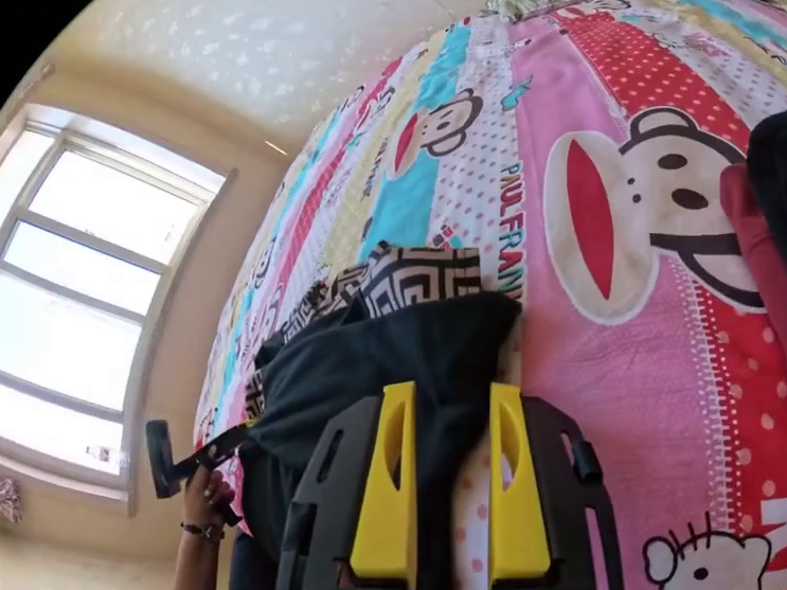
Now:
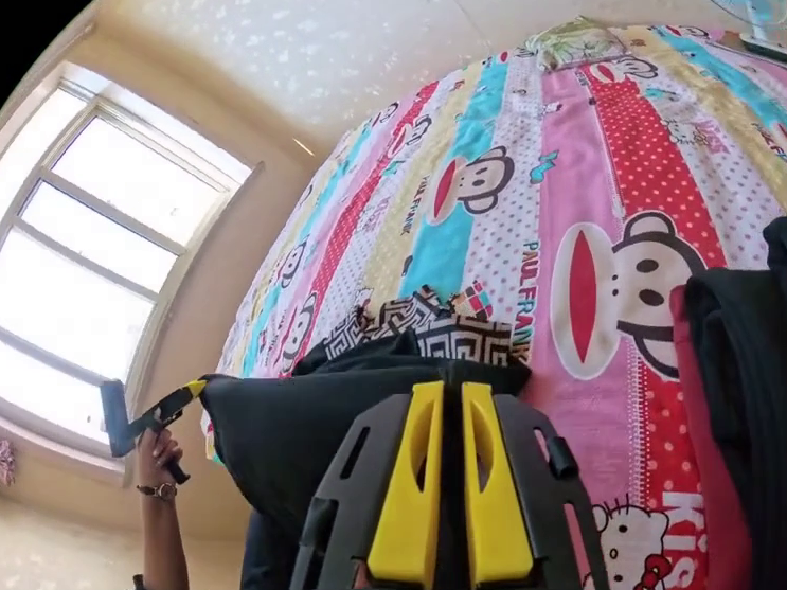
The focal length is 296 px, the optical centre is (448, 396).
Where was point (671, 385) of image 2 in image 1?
[751, 318]
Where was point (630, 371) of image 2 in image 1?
[686, 302]
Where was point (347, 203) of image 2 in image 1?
[313, 187]
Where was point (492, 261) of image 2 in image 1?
[463, 198]
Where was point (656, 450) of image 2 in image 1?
[747, 431]
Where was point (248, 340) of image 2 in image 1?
[227, 349]
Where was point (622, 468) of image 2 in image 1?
[696, 468]
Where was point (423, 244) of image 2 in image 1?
[383, 202]
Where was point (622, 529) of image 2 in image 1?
[699, 574]
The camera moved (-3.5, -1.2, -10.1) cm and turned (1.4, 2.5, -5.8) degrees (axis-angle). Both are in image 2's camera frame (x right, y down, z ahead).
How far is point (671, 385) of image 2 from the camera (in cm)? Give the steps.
Match in image 1: (751, 318)
Lens distortion: too large to triangulate
Depth by eye ≈ 20.7 cm
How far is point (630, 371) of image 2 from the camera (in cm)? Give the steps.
Match in image 1: (686, 302)
Lens distortion: too large to triangulate
Depth by eye ≈ 22.8 cm
